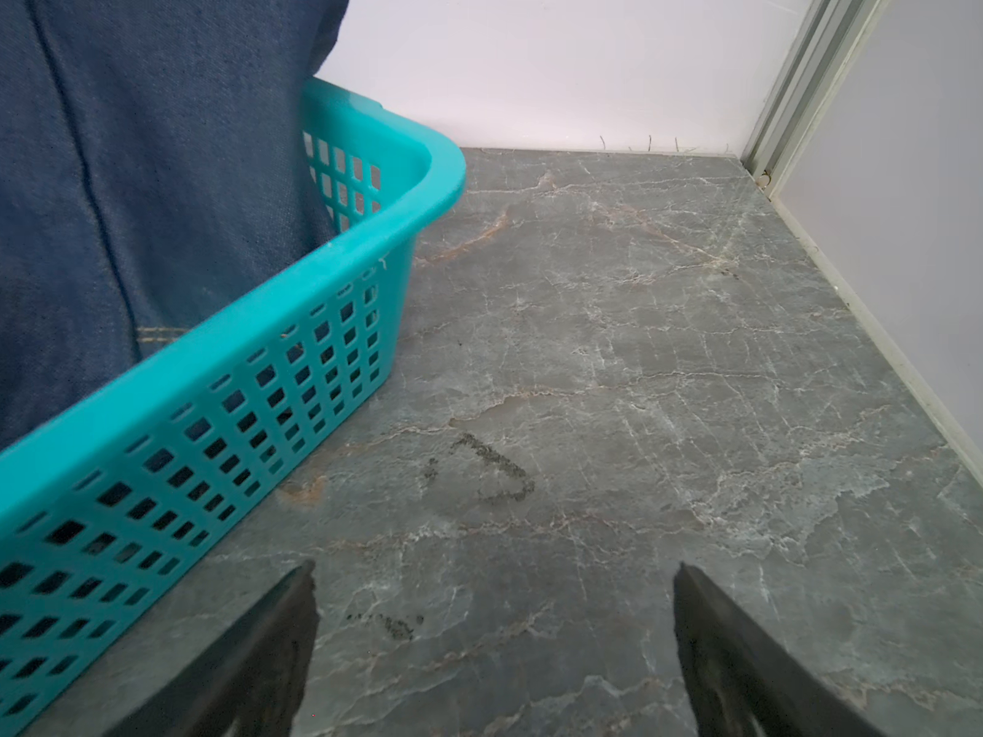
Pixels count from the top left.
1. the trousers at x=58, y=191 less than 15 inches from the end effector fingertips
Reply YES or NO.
YES.
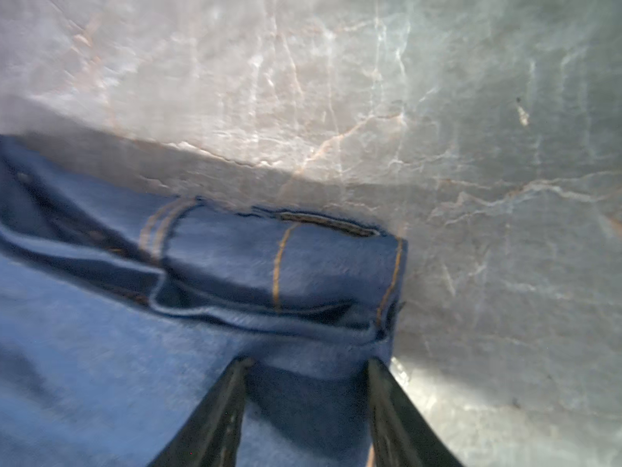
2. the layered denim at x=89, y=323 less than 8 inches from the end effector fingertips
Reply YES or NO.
YES.
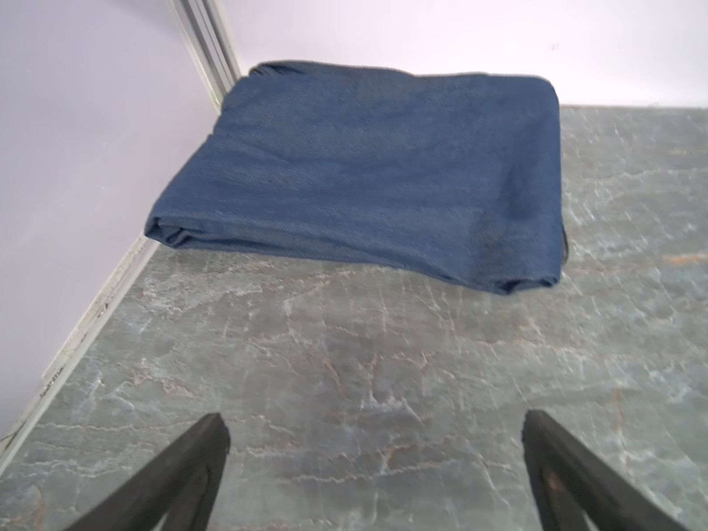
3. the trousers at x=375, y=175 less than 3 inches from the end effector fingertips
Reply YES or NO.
NO.
